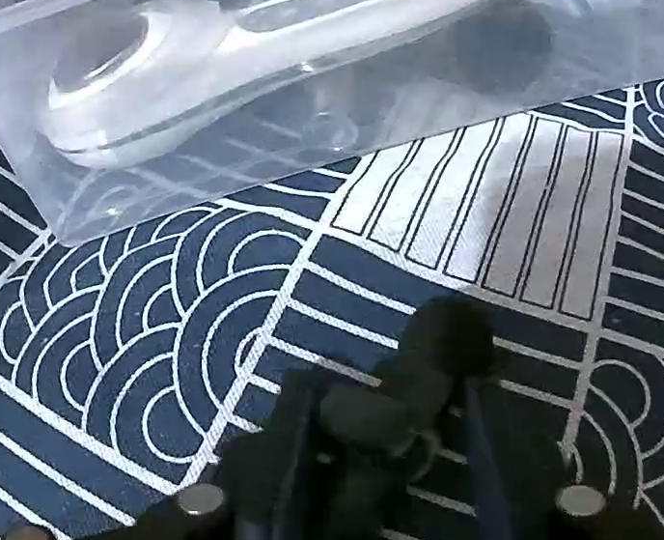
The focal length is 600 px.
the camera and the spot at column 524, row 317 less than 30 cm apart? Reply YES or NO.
YES.

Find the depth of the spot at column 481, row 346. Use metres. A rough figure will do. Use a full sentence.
The estimated depth of the spot at column 481, row 346 from the camera is 0.13 m.

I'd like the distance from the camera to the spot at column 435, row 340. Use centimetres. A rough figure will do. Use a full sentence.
The camera is separated from the spot at column 435, row 340 by 12 cm.

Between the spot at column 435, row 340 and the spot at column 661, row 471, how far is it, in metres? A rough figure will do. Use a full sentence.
In the real scene, the spot at column 661, row 471 and the spot at column 435, row 340 are separated by 0.06 m, point to point.

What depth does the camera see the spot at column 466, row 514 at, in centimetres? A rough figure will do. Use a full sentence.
From the lens, the spot at column 466, row 514 is about 11 cm away.

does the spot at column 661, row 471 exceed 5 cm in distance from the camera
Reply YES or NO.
YES.

